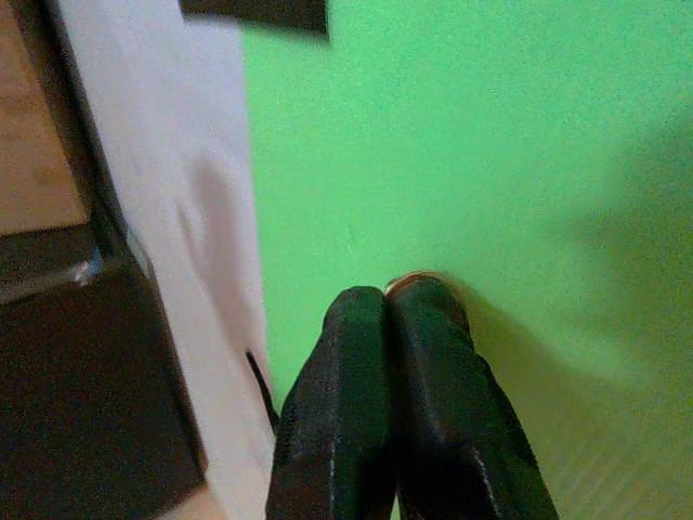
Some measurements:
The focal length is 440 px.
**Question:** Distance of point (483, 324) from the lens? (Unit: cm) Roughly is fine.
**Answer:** 9 cm from the camera.

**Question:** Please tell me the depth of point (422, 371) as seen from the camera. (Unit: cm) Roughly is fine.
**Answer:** Its depth is about 6 cm.

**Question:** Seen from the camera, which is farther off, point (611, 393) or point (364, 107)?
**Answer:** Point (364, 107) is deeper.

